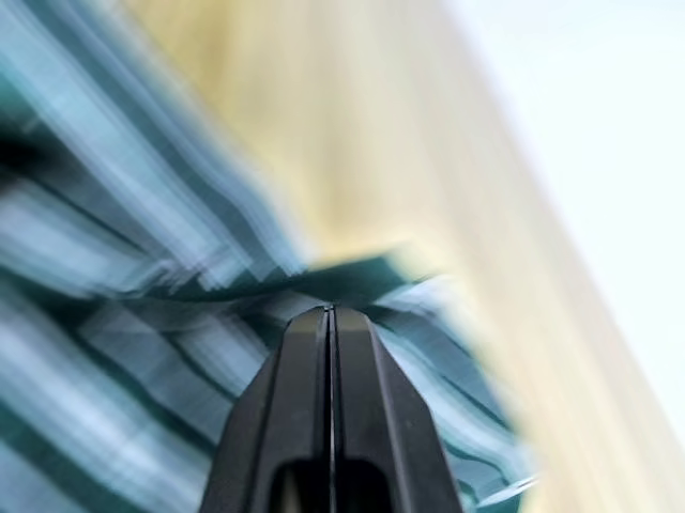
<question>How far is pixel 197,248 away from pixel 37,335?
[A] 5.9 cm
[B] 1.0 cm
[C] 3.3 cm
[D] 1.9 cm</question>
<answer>A</answer>
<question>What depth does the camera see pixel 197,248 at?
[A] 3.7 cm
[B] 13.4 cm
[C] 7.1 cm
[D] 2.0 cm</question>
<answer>B</answer>
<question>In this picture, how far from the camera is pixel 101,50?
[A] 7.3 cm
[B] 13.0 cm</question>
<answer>B</answer>
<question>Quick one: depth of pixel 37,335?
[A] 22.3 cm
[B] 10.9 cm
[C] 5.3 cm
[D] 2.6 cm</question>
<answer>B</answer>
